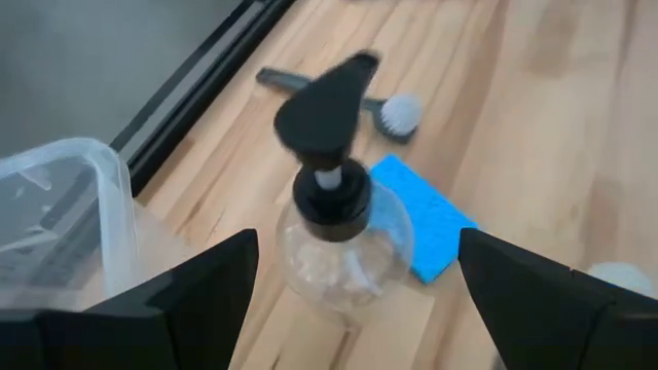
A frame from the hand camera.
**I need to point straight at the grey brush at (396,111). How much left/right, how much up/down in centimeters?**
Just 4.9cm to the right and 1.7cm up.

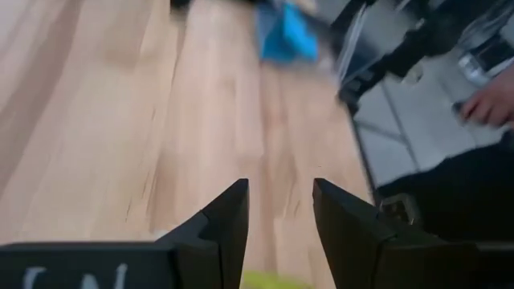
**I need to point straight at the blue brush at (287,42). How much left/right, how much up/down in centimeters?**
Just 4.0cm to the right and 7.2cm up.

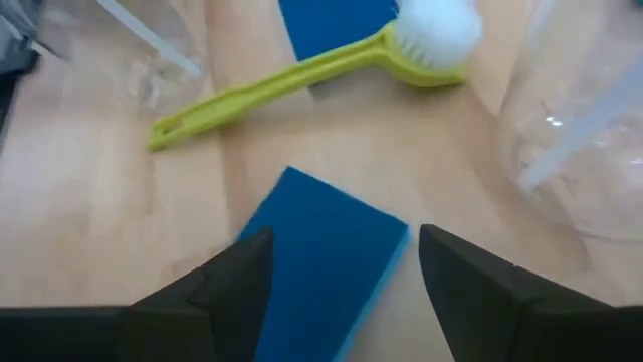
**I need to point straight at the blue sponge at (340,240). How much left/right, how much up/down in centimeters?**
Just 0.2cm to the left and 1.3cm down.

